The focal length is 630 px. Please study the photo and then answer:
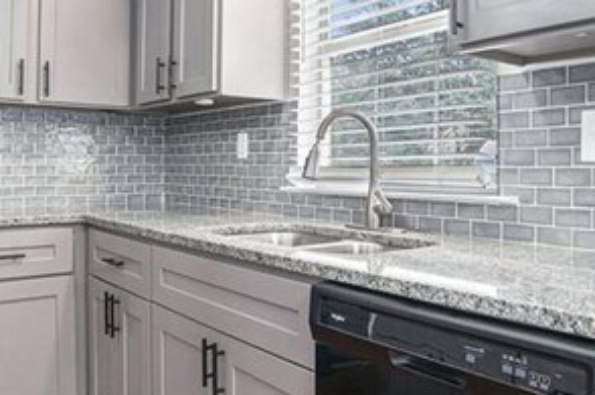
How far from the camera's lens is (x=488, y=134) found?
5.72 feet

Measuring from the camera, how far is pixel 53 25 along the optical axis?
284 centimetres

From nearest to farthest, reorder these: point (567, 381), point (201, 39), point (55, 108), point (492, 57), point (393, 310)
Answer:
point (567, 381) → point (393, 310) → point (492, 57) → point (201, 39) → point (55, 108)

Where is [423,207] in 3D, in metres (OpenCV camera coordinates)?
(0.39, 0.03, 1.93)

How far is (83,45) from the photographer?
2931 millimetres

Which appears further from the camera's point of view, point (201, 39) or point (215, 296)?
point (201, 39)

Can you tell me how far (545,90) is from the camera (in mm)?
1571

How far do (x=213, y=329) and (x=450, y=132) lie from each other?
2.95 feet

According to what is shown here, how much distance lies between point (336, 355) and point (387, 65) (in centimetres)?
113

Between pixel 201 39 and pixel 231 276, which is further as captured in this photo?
pixel 201 39

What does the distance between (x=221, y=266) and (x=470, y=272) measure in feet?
2.49

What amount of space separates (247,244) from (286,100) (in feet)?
3.11

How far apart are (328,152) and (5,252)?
1.35 metres

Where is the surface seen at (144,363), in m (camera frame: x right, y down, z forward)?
(-0.52, 0.57, 2.21)

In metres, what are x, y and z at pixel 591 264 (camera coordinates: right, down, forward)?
(0.62, 0.14, 1.30)

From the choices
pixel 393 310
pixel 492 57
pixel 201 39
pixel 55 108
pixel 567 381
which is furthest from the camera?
pixel 55 108

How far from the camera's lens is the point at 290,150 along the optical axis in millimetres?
2497

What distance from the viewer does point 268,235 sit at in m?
2.27

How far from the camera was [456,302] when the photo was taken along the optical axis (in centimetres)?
102

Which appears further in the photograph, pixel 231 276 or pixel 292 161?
pixel 292 161

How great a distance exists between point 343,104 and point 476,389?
1470 mm

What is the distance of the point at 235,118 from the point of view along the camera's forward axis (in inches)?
112

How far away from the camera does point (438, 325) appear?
1046 millimetres
